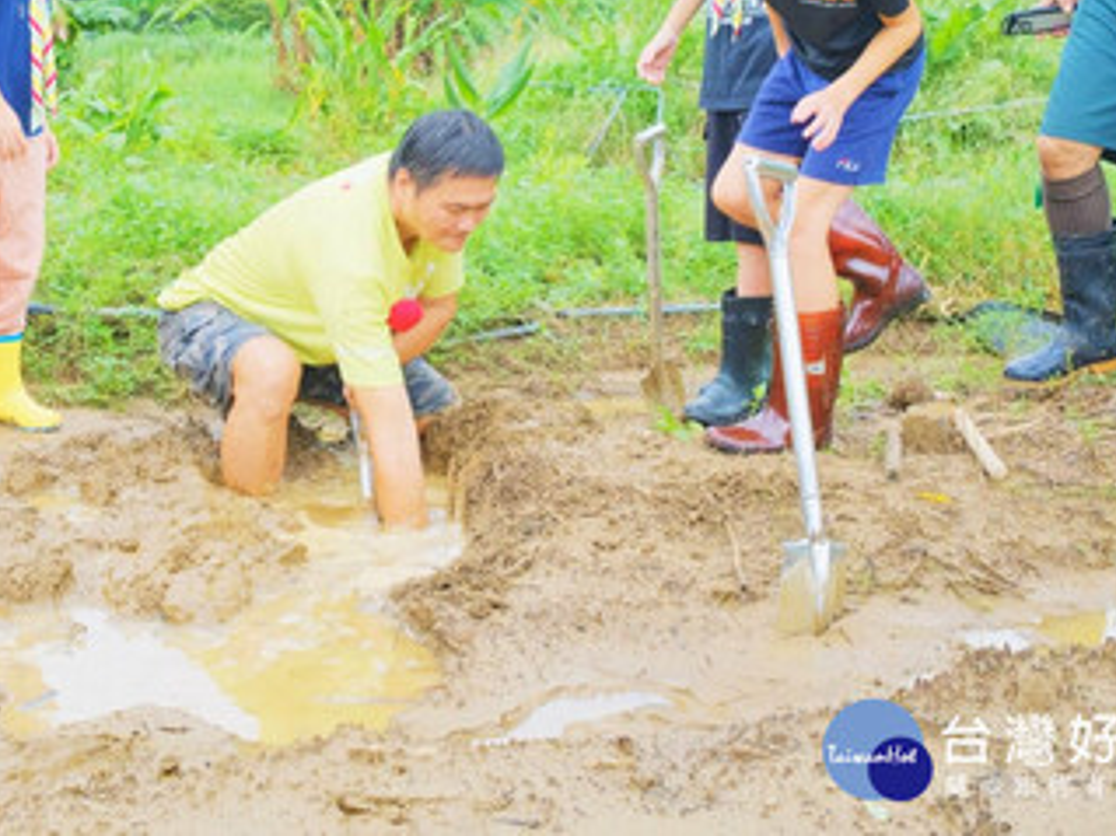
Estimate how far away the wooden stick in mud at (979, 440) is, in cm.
348.6
